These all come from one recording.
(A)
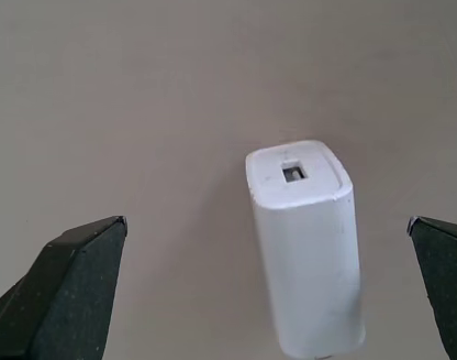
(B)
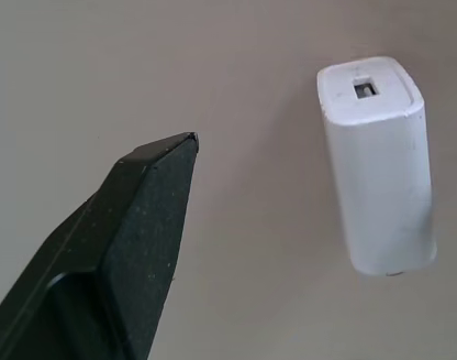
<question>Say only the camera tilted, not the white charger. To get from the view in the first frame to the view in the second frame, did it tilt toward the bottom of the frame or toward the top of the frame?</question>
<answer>Toward the bottom of the frame.</answer>
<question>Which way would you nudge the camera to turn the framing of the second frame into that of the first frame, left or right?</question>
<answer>Right.</answer>
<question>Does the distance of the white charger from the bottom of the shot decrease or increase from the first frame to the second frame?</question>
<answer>Increase.</answer>
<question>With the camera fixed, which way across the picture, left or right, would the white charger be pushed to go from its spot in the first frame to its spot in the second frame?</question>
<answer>Right.</answer>
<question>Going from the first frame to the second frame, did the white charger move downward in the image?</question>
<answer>No.</answer>
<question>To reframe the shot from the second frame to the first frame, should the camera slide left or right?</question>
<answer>Right.</answer>
